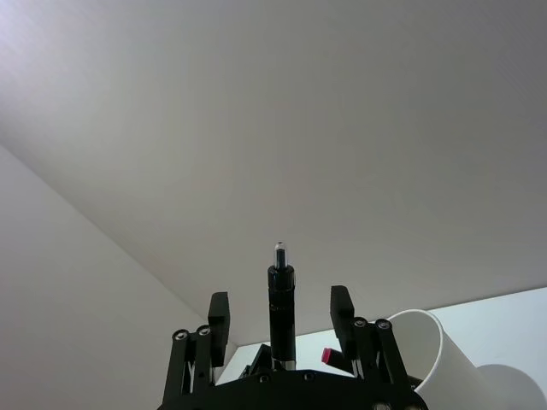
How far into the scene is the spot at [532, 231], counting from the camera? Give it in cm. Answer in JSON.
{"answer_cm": 31.7}
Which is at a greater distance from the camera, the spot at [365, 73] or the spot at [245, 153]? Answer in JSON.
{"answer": "spot at [245, 153]"}
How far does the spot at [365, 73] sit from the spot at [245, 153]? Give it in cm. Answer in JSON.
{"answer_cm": 18.5}
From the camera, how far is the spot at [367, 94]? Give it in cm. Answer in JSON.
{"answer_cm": 30.6}
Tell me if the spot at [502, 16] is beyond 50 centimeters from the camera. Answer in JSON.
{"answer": false}
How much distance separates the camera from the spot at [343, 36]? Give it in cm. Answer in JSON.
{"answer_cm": 28.4}
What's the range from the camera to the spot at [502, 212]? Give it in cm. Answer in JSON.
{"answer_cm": 31.9}
